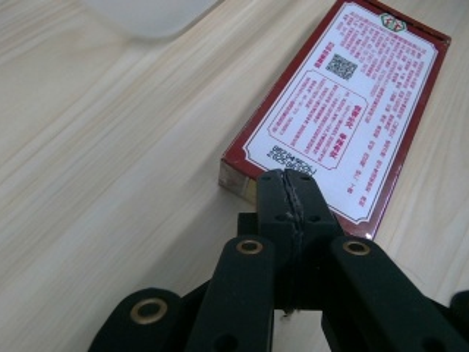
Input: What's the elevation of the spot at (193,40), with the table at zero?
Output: 0.0 centimetres.
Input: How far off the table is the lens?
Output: 12.3 centimetres.
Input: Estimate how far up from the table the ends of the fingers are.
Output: 1.9 centimetres.
